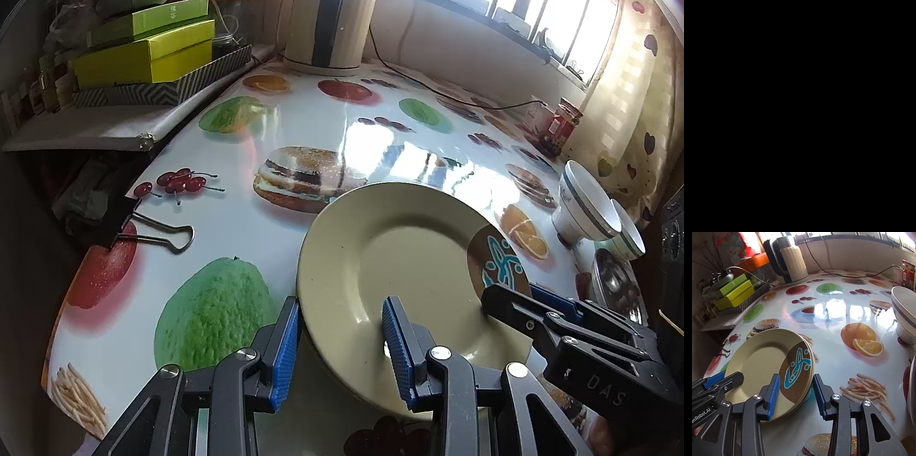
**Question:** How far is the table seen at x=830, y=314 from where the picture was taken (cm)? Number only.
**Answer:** 21.7

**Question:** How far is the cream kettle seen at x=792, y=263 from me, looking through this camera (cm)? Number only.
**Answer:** 33.5

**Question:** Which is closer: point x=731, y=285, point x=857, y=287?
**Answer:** point x=857, y=287

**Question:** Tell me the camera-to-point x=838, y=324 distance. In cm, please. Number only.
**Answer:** 19.3

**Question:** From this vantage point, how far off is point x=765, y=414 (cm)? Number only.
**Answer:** 5.9

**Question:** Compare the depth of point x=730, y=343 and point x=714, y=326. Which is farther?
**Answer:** point x=714, y=326

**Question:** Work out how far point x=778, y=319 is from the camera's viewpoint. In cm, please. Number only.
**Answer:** 25.6

